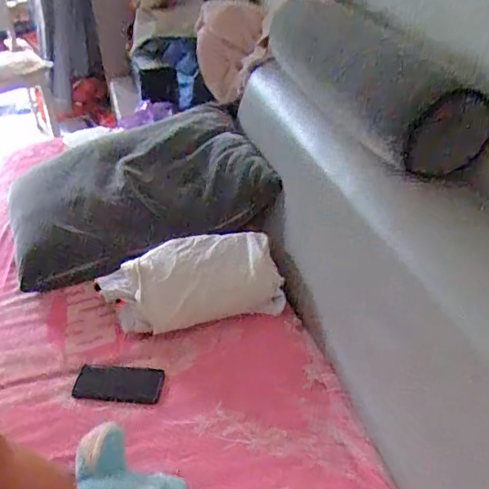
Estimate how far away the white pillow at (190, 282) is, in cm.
103.9
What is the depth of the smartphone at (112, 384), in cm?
93.3
